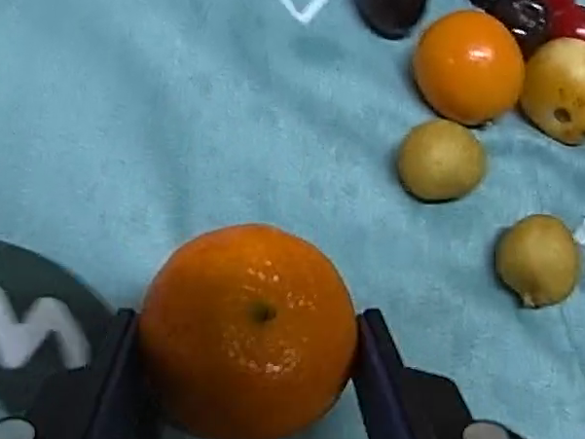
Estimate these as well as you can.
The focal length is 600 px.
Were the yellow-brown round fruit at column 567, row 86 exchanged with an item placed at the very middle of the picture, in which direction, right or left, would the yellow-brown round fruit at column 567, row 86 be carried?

left

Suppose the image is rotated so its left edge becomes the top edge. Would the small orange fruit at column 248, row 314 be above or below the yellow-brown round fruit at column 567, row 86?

above

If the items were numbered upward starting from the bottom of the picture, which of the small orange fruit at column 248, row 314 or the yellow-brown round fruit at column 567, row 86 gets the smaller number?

the small orange fruit

